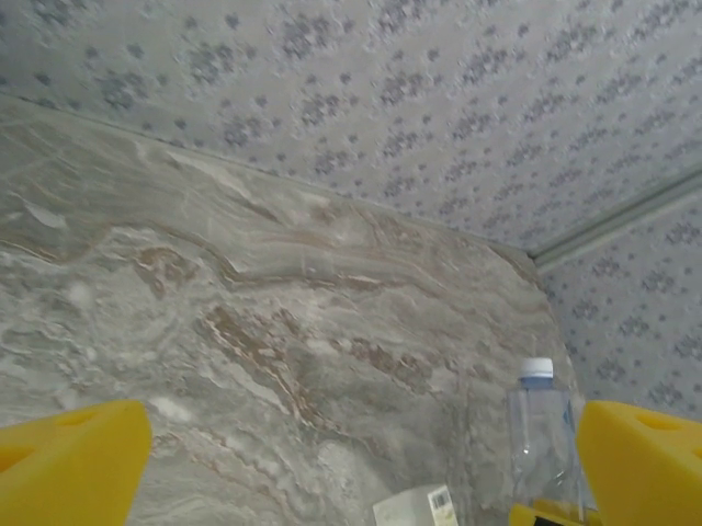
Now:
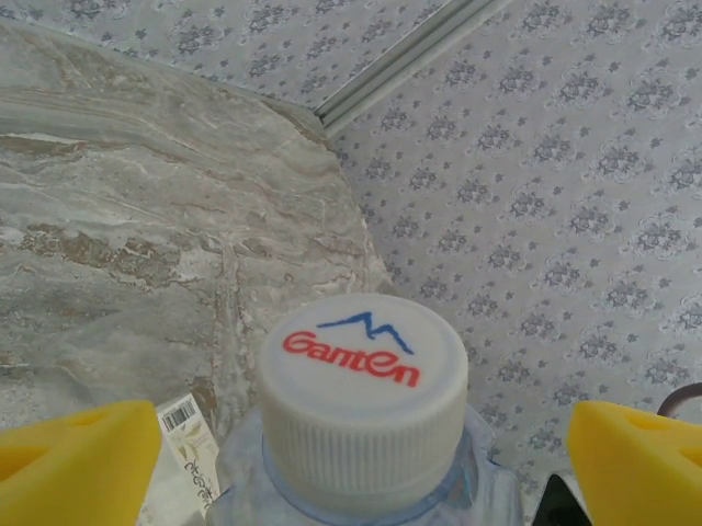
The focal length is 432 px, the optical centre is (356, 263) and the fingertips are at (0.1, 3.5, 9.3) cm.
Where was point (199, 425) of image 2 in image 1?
[451, 513]
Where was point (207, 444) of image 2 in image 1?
out of view
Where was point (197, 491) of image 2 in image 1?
out of view
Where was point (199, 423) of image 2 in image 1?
[451, 511]
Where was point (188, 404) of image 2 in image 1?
[445, 493]
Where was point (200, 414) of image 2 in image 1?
[451, 504]
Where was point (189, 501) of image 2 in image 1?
out of view
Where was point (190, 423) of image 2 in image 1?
[446, 509]
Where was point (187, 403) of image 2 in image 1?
[445, 492]
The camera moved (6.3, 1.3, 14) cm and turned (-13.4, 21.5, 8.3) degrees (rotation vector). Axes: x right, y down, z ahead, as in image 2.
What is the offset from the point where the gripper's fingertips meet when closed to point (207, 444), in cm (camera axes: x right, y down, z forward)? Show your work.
Same point in image 1: out of view, so can't triangulate
Depth ≈ 29.2 cm
Right of the camera ≈ -10.1 cm
Down from the camera ≈ 12.4 cm
From the fingertips = (right, down, depth) − fingertips = (-10.1, 12.4, 29.2) − (0.1, 3.5, 9.3) = (-10.2, 8.9, 19.9) cm
Between the fingers? no
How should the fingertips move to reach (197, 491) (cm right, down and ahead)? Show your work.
Same point in image 1: out of view, so can't triangulate
Depth ≈ 27.2 cm
Right of the camera ≈ -10.1 cm
Down from the camera ≈ 14.5 cm
From the fingertips = (right, down, depth) − fingertips = (-10.1, 14.5, 27.2) − (0.1, 3.5, 9.3) = (-10.2, 11.0, 17.9) cm
Between the fingers? no
